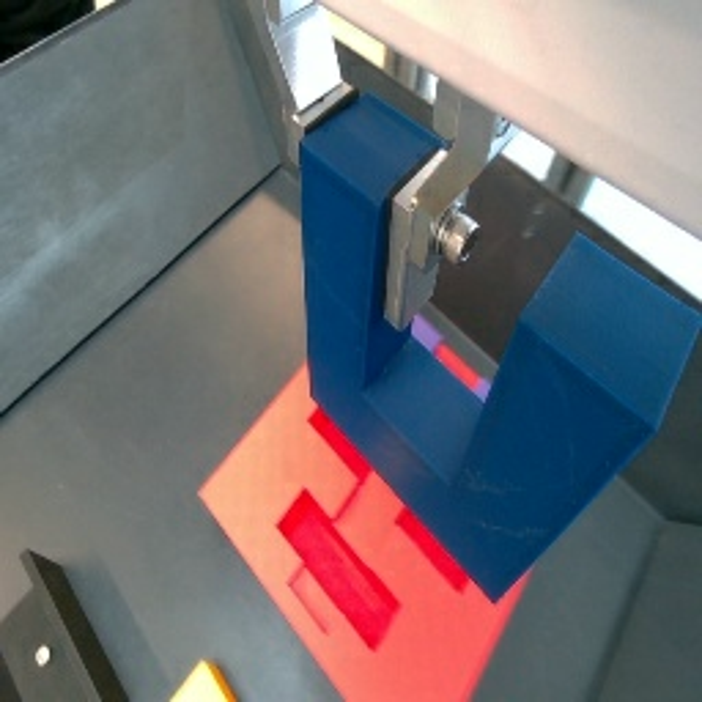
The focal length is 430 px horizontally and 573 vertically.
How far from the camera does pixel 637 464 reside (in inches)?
15.67

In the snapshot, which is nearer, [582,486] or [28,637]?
[582,486]

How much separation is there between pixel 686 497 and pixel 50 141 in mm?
676

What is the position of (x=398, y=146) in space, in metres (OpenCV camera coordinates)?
(0.017, -0.046, 0.127)

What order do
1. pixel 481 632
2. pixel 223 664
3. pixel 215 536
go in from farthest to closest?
pixel 215 536
pixel 223 664
pixel 481 632

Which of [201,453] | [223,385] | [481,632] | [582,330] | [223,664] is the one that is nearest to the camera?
[582,330]

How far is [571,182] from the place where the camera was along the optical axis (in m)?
0.36

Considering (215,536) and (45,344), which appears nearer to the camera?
(215,536)

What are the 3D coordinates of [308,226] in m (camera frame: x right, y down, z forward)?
(-0.011, -0.031, 0.141)

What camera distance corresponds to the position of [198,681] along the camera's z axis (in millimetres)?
317

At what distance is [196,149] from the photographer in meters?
0.53

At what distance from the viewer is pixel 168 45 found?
508 mm

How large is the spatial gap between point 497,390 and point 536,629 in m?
0.33

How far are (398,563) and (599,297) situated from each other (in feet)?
0.89

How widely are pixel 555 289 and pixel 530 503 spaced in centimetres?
5.0

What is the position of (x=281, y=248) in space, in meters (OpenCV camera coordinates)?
(-0.077, -0.095, 0.531)

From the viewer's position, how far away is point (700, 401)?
329 millimetres

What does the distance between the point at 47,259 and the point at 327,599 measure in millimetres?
393

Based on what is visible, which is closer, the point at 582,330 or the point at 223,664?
the point at 582,330

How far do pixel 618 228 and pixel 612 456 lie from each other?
0.30 metres

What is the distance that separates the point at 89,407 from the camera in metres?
0.45

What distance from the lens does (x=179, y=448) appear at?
0.43 m

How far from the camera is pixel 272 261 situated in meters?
0.52
